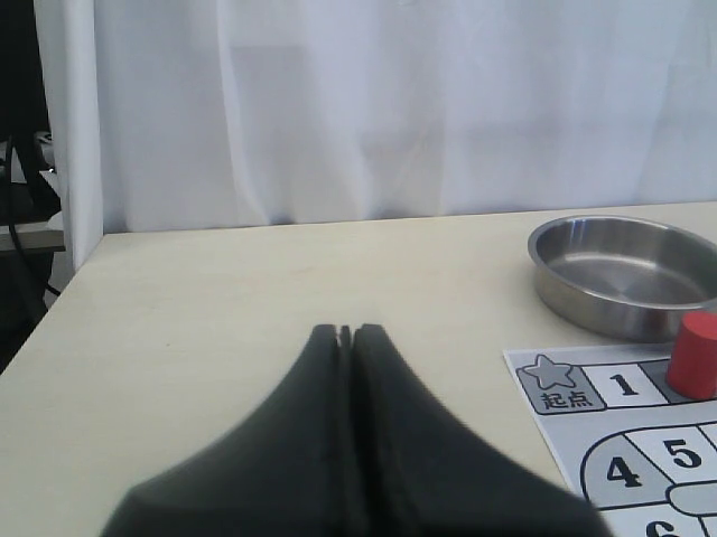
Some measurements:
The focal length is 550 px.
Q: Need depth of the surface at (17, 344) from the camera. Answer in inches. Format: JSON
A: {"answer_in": 28.3}
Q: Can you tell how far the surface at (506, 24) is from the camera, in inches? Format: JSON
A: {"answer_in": 24.3}
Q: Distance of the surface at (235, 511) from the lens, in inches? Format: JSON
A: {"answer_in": 2.0}
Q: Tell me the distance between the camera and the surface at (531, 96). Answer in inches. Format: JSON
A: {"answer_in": 25.7}
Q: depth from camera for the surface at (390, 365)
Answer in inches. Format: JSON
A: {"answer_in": 3.9}
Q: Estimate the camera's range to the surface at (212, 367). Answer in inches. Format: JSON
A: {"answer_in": 18.1}
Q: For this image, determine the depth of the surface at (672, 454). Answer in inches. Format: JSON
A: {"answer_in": 13.7}
